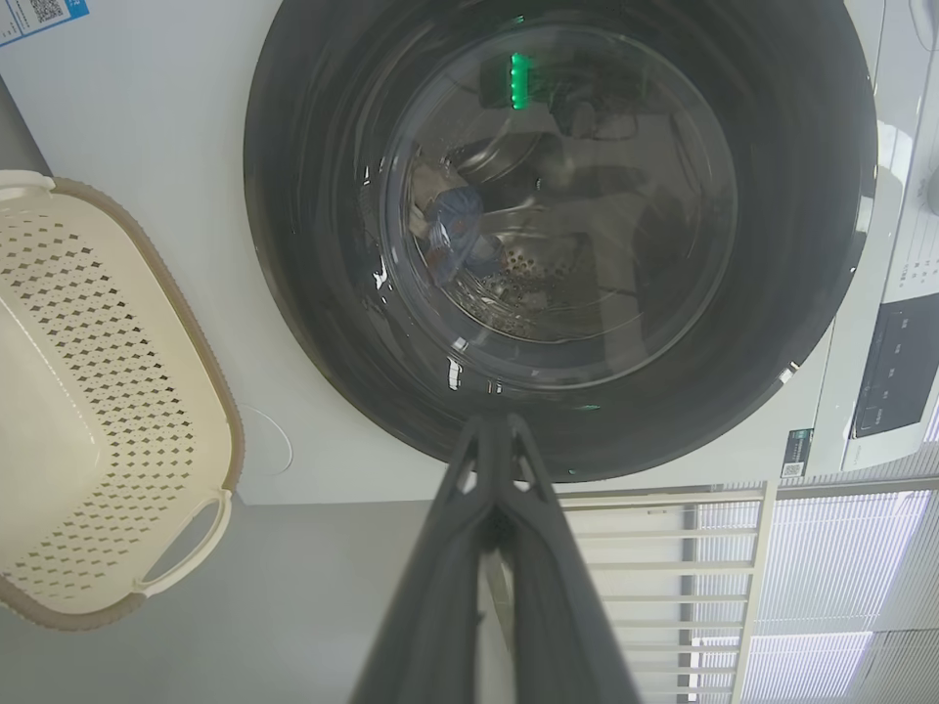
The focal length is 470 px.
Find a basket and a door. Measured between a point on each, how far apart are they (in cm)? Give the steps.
Basket: pixel (30, 391), depth: about 39.2 cm
Door: pixel (322, 292), depth: about 39.8 cm
Difference in the image plane: about 27.3 cm
Depth difference = 39.8 - 39.2 = 0.6 cm
Straight-line distance = sqrt(difference in the image plane^2 + depth difference^2) = sqrt(27.3^2 + 0.6^2) = 27.3 cm
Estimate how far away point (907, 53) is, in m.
0.313
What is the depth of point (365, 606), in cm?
91.6
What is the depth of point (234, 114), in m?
0.367
